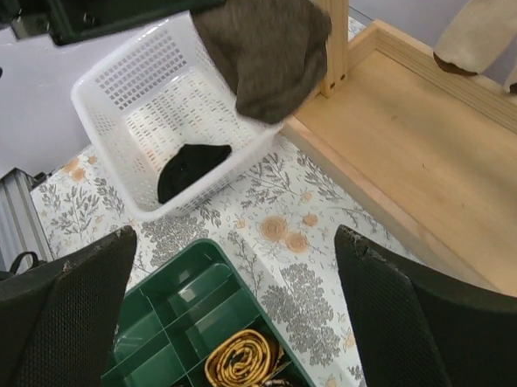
does the tool need to go right to center on the dark brown sock seen at x=263, y=39
Return a boolean. Answer: True
how far is the dark brown sock seen at x=263, y=39 in front of gripper along the direction its pointing
Give it in meters. Answer: Approx. 0.062 m
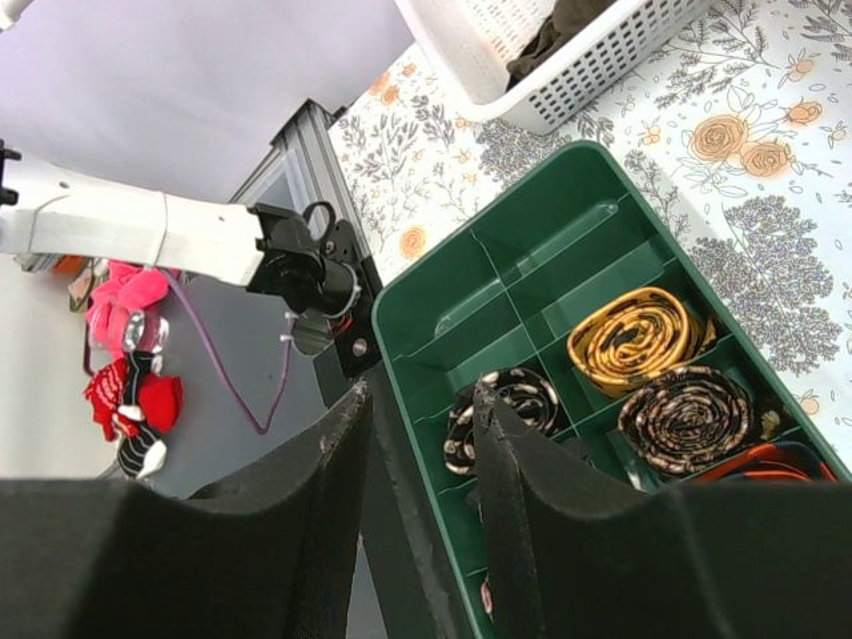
does the tool need to go right to center on the green tray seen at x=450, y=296
Return a boolean. Answer: True
how far is the green tray in front of gripper along the direction its pointing
Give it in meters. Answer: Approx. 0.261 m
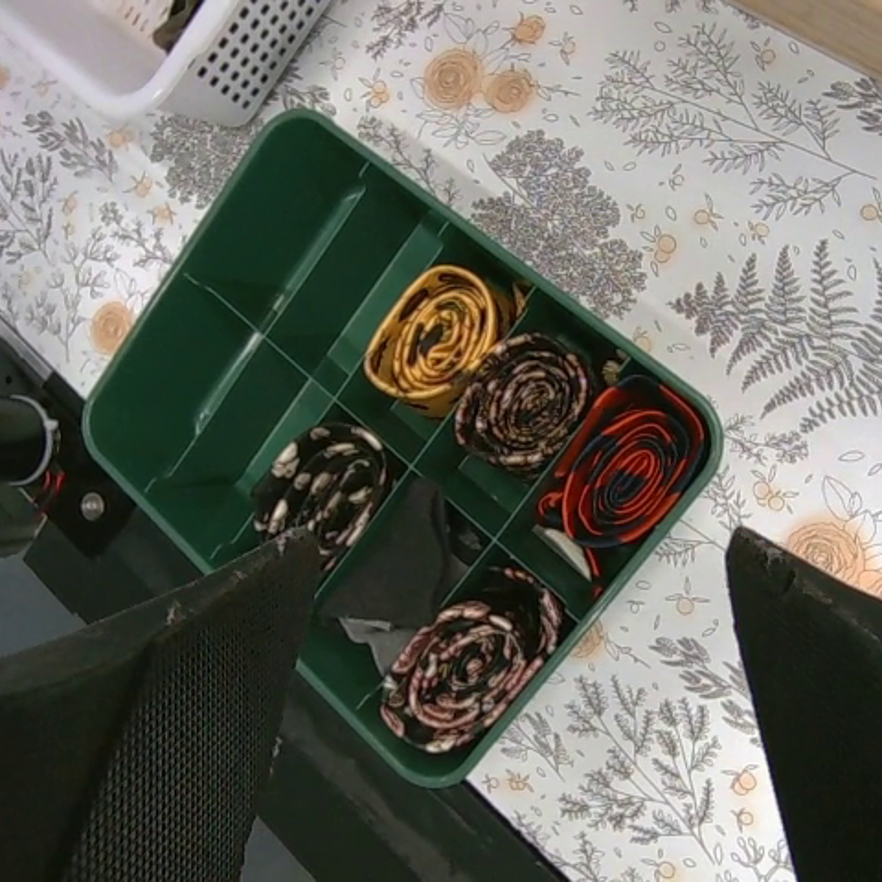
does the tool need to go right to center on the green tray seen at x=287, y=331
Return a boolean. Answer: False
how far is the green tray in front of gripper along the direction its pointing
Give it in meters. Answer: Approx. 0.240 m
